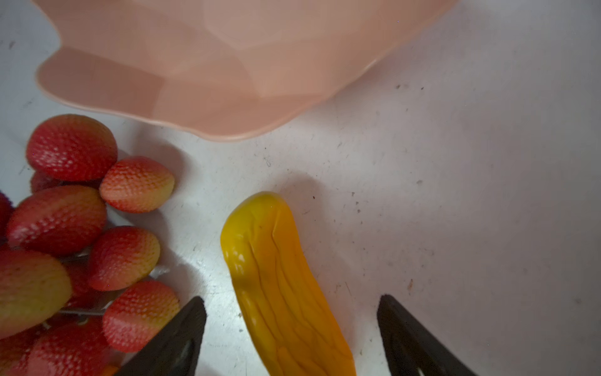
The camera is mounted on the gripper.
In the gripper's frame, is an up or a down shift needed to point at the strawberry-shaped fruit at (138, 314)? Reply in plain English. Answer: In the tool frame, the vertical direction toward the strawberry-shaped fruit at (138, 314) is down.
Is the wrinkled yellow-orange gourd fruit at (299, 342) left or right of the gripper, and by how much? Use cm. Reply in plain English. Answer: For the fingers to line up with the wrinkled yellow-orange gourd fruit at (299, 342), the hand should shift 0.6 cm to the right.
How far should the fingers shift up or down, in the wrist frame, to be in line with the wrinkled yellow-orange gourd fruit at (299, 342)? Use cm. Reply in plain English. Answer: Aligning the fingers with the wrinkled yellow-orange gourd fruit at (299, 342), as seen in the wrist camera, takes a vertical move of 2.8 cm down.
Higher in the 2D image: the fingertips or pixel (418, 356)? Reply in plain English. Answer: The fingertips are higher in the 2D image.
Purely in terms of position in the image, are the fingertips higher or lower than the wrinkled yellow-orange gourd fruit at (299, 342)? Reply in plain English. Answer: In the image, the fingertips appear higher than the wrinkled yellow-orange gourd fruit at (299, 342).
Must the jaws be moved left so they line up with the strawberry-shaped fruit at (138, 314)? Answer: Yes
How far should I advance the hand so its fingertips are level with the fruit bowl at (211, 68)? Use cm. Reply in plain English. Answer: The forward offset of the fruit bowl at (211, 68) from the gripper's fingertips along the gripper's pointing direction is 10.0 cm.
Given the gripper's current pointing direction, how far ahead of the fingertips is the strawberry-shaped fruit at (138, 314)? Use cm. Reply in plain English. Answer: Measured along the approach axis, the fingertips are short of the strawberry-shaped fruit at (138, 314) by 1.6 cm.
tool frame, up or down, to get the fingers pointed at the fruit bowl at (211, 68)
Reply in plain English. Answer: In the tool frame, the vertical direction toward the fruit bowl at (211, 68) is up.
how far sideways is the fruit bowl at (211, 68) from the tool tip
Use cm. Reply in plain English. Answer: For the fingers to line up with the fruit bowl at (211, 68), the hand should shift 5.0 cm to the left.
